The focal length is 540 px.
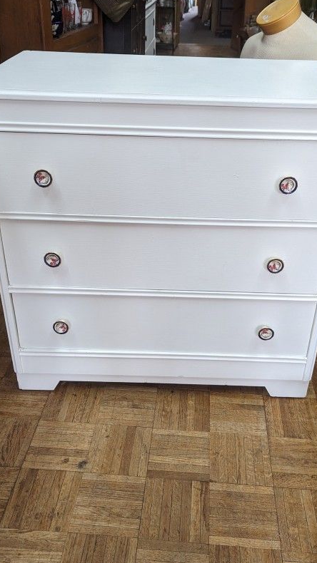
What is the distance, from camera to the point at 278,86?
1242mm

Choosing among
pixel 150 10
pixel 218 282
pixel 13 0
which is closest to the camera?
pixel 218 282

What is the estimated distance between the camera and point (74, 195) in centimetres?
128

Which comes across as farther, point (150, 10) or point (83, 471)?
point (150, 10)

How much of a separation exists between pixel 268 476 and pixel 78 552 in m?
0.48

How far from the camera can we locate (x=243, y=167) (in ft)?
4.05

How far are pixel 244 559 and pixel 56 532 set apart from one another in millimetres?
408

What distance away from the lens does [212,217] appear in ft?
4.25

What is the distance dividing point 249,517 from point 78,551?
1.26 ft

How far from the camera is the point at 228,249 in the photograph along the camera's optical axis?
4.39ft

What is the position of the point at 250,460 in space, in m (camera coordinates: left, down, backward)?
(-0.23, 0.46, -1.38)

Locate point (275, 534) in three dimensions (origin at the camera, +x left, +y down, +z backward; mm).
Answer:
(-259, 558, -1202)

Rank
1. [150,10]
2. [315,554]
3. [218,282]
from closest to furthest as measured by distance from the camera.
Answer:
[315,554], [218,282], [150,10]

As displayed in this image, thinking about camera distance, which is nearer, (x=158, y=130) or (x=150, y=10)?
(x=158, y=130)

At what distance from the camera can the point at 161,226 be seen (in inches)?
51.7

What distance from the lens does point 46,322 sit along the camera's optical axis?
148 centimetres

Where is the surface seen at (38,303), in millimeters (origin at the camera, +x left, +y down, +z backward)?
(315, 57, -1444)

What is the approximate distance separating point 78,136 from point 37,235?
27cm

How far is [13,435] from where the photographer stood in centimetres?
145

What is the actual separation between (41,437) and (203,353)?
49 centimetres

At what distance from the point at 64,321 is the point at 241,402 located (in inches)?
22.0

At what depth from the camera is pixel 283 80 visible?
1299mm
